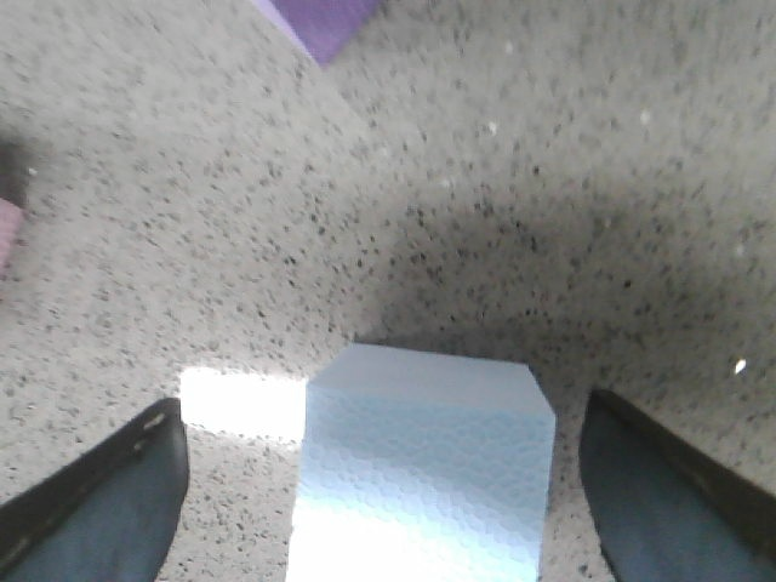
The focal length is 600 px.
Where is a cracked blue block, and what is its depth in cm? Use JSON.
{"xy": [424, 475], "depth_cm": 13.9}
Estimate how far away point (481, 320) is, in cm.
19.7
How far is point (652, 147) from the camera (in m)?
0.189
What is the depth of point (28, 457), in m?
0.218
